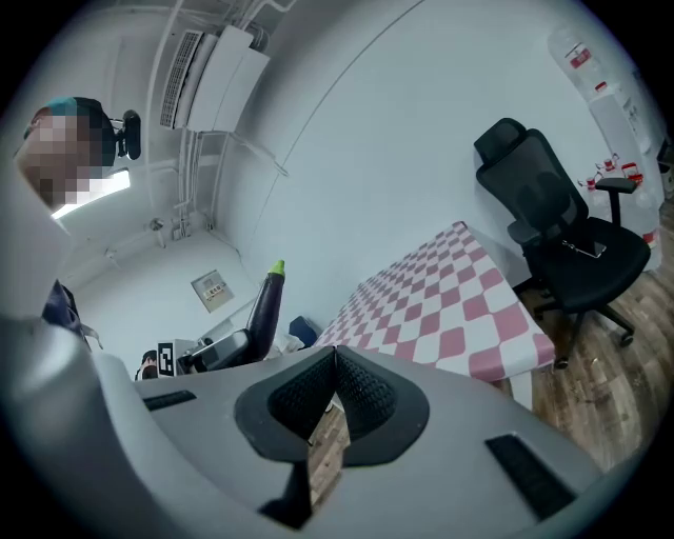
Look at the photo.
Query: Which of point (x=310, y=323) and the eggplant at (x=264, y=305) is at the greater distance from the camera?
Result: point (x=310, y=323)
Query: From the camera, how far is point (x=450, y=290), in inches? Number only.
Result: 18.2
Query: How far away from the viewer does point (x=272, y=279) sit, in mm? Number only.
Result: 234
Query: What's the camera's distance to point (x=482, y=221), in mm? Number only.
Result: 802
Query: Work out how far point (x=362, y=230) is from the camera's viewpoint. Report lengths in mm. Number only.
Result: 1274
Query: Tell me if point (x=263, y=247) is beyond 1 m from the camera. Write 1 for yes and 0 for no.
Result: 1
